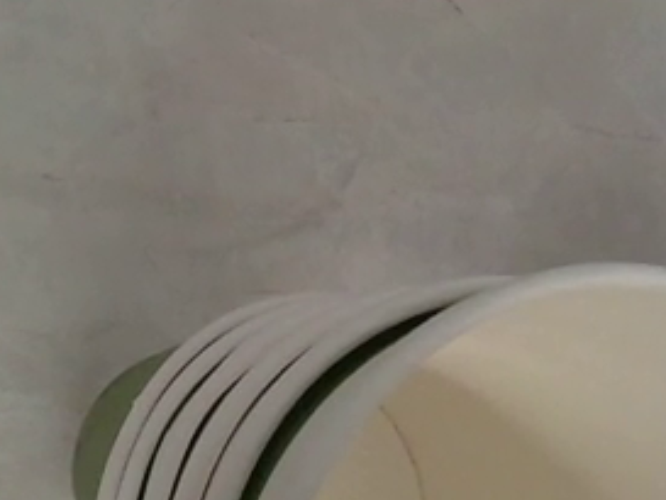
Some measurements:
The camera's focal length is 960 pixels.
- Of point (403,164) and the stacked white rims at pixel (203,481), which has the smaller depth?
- The stacked white rims at pixel (203,481) is nearer.
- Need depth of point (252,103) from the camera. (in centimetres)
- Close to 29.6 centimetres.
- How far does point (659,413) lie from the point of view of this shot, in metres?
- About 0.129 metres.
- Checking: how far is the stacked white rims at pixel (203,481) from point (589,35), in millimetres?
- Around 277 millimetres, point to point.
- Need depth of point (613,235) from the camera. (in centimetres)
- 34.6 centimetres, roughly.
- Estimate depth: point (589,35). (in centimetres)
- The depth is 34.9 centimetres.
